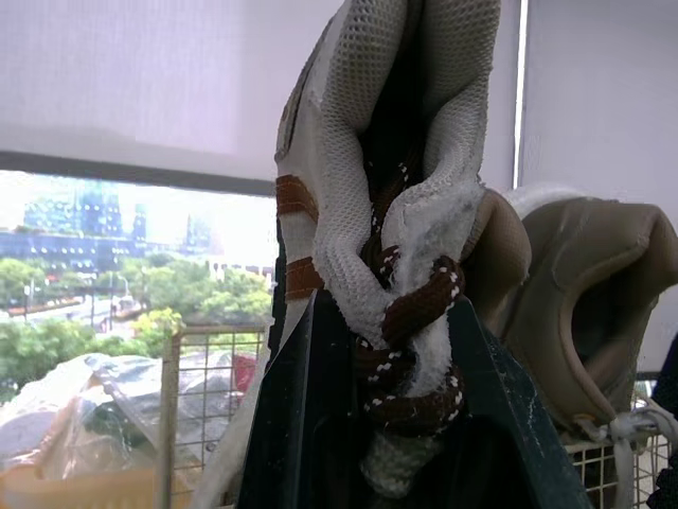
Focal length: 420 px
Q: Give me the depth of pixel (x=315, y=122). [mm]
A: 86 mm
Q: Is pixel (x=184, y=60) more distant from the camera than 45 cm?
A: yep
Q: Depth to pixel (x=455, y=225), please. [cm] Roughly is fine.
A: 7 cm
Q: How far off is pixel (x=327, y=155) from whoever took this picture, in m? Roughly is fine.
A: 0.08 m
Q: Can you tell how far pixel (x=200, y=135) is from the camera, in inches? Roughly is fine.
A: 33 in
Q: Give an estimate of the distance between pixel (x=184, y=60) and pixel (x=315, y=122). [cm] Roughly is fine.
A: 87 cm
